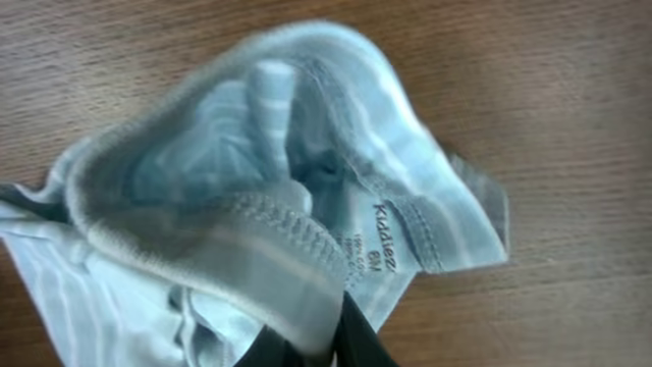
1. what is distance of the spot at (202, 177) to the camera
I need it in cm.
Maybe 13.5cm.
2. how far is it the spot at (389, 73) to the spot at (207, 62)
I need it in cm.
Estimated: 6.9cm.
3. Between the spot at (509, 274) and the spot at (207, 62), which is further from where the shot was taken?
the spot at (509, 274)
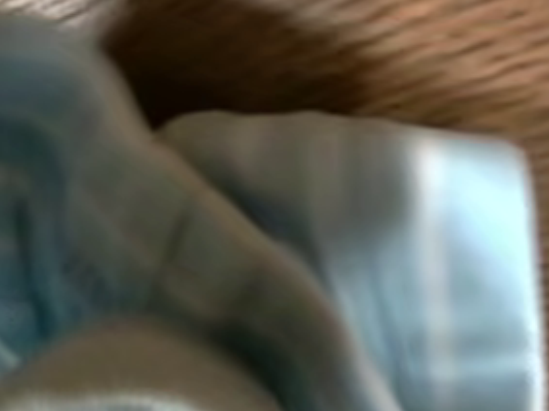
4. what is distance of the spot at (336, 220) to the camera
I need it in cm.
Maybe 7.4cm.
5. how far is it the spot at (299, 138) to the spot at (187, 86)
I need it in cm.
Estimated: 1.9cm.
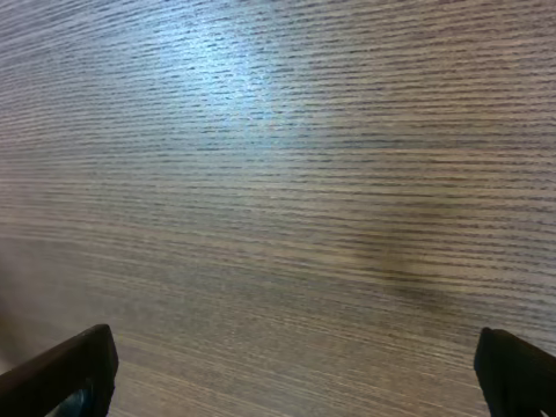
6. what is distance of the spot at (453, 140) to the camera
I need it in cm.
Maybe 11.2cm.
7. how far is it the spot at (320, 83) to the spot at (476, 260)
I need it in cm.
Estimated: 7.9cm.
